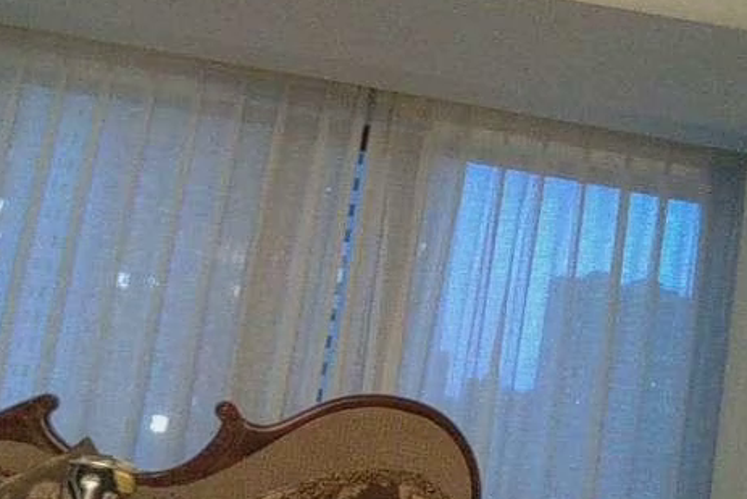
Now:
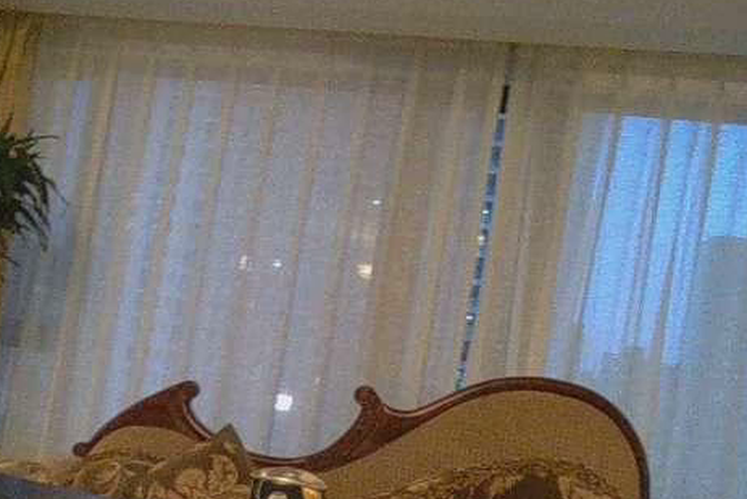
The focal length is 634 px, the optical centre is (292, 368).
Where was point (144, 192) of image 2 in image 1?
[7, 201]
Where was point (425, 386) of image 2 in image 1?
[286, 404]
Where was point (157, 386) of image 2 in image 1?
[13, 399]
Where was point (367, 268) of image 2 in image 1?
[234, 290]
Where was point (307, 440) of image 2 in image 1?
[168, 453]
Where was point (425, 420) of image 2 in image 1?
[281, 435]
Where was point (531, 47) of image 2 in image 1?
[389, 93]
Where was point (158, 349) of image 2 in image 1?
[18, 362]
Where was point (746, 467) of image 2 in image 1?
[565, 478]
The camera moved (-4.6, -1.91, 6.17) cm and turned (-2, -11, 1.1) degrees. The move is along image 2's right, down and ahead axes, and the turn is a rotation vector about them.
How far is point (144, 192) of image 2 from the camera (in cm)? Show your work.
In image 1: (7, 201)
Lens distortion: small
Corrected for the turn = (7, 201) rotated by (2, 11, -1.1) degrees = (138, 193)
Parallax in x = 138 - 144 = -6 px, too small to triangulate
Depth by eye ≈ 274.1 cm
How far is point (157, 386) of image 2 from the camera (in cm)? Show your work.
In image 1: (13, 399)
Lens distortion: small
Corrected for the turn = (13, 399) rotated by (2, 11, -1.1) degrees = (149, 379)
Parallax in x = 149 - 157 = -8 px, too small to triangulate
Depth by eye ≈ 268.7 cm
